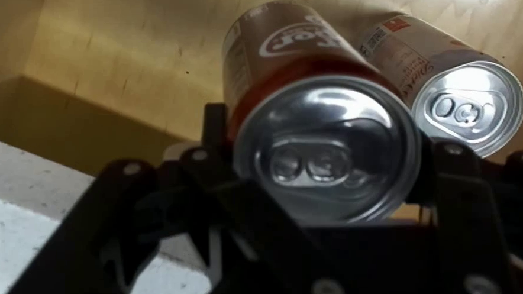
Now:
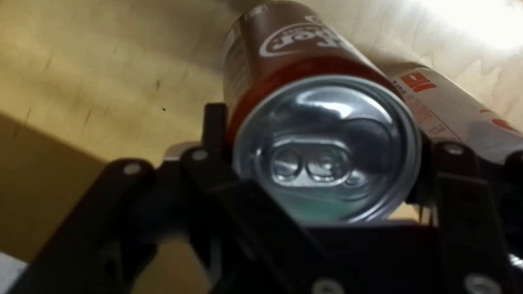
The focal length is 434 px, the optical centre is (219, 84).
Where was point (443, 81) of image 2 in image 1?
[422, 25]
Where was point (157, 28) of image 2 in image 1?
[175, 3]
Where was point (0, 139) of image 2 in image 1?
[55, 109]
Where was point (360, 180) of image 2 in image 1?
moved
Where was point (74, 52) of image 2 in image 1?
[110, 31]
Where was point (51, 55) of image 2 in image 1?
[91, 34]
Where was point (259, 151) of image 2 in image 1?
moved
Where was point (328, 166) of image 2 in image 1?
moved
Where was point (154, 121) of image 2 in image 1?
[180, 84]
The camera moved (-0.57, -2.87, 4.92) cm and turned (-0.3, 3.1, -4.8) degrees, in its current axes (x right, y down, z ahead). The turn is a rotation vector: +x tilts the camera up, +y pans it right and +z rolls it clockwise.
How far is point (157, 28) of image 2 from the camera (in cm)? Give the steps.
Match in image 1: (175, 3)
Lens distortion: small
Without the rotation = (175, 3) rotated by (0.3, -3.1, 4.8) degrees = (158, -4)
Disparity in y = -4 - 28 = -32 px
Pixels from centre = -4 - 84 = -88 px
Depth = (focal length * move down - pixels from centre * move ahead) / disparity = (434 * (-2.87) - (-88) * 4.92) / (-32) = (-1245.58 - (-432.96)) / (-32) = -812.62 / (-32) = 25.4 cm
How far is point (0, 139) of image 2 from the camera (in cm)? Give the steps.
Match in image 1: (55, 109)
Lens distortion: small
Without the rotation = (55, 109) rotated by (0.3, -3.1, 4.8) degrees = (26, 92)
Disparity in y = 92 - 139 = -47 px
Pixels from centre = 92 - 84 = 8 px
Depth = (focal length * move down - pixels from centre * move ahead) / disparity = (434 * (-2.87) - 8 * 4.92) / (-47) = (-1245.58 - 39.36) / (-47) = -1284.94 / (-47) = 27.3 cm
